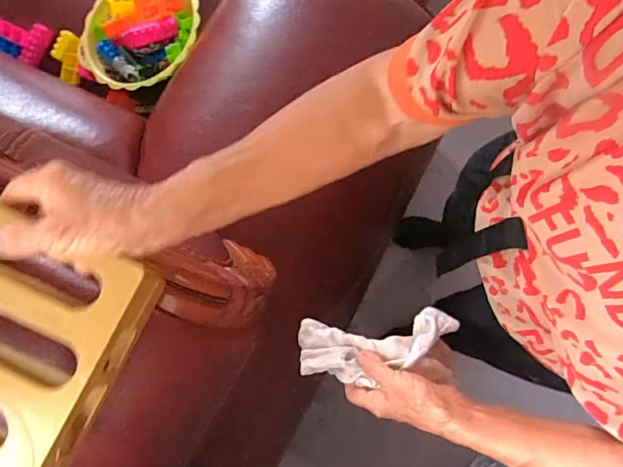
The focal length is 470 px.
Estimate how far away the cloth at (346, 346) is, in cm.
52.0
